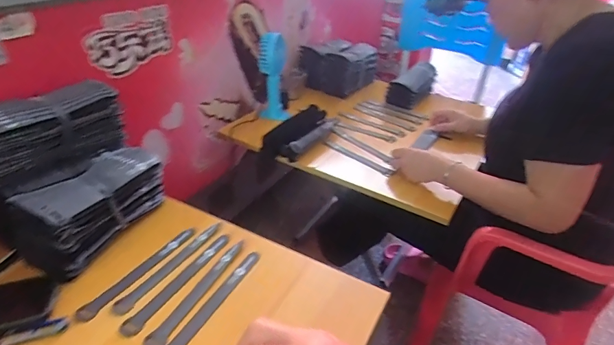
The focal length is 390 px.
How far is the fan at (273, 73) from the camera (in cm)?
101.4
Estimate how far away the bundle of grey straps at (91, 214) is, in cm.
60.4
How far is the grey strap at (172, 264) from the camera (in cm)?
56.6
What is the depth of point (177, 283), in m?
0.540
